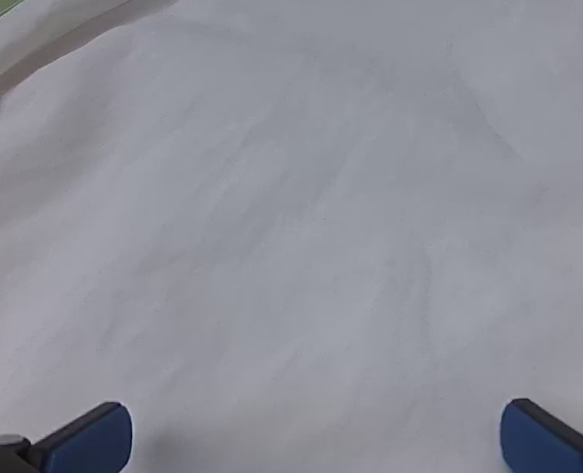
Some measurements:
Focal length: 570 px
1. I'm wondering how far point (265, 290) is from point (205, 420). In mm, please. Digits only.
45
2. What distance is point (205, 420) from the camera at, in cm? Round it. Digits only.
16
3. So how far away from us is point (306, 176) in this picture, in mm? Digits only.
201
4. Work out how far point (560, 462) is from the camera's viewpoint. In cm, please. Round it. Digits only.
10
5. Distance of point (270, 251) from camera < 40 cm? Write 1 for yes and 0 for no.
1
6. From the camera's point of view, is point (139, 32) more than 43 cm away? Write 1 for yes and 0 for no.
0
